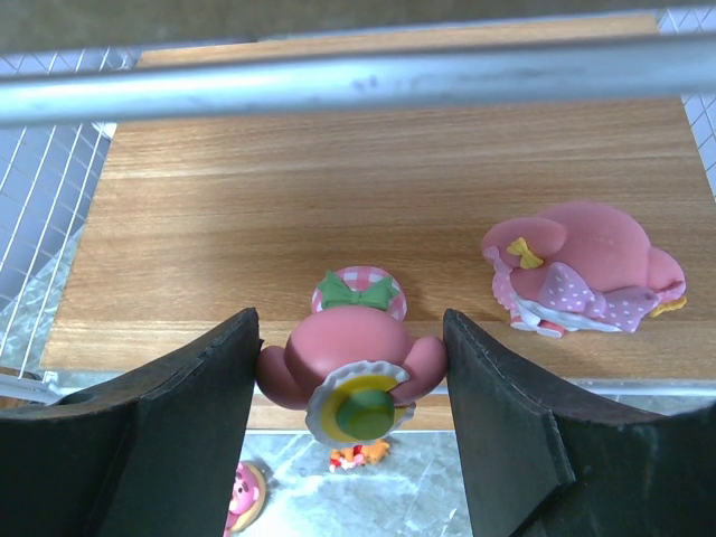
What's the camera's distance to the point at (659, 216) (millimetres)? Around 184 mm.
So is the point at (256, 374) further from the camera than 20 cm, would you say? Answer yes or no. no
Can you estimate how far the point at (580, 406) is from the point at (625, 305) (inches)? The distance is about 2.4 in.
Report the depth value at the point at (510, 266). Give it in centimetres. Somewhere near 13.4 cm.
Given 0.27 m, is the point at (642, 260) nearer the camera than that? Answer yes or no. yes
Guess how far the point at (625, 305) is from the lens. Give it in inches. Estimated at 4.6 in.
